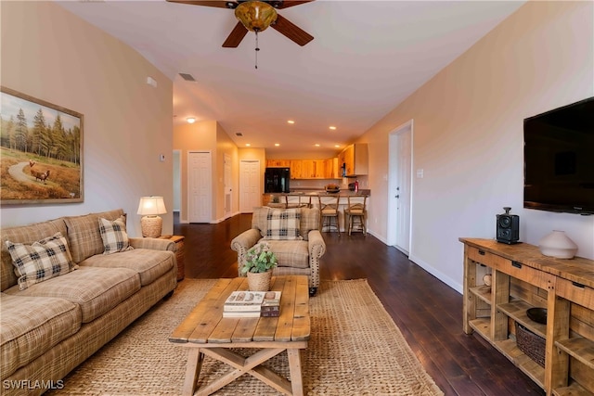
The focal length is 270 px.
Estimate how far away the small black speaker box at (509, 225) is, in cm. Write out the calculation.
Edge pixels: (507, 206), (507, 244)
Physical size: about 25.6 cm
Size in the image = 244 - 206 = 38 px
Depth = focal length * physical size / size in the image = 270 * 25.6 / 38 = 181.9 cm
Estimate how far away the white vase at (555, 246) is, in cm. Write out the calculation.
Edge pixels: (538, 246), (577, 246)
Physical size: about 21.5 cm
Size in the image = 577 - 538 = 39 px
Depth = focal length * physical size / size in the image = 270 * 21.5 / 39 = 148.8 cm
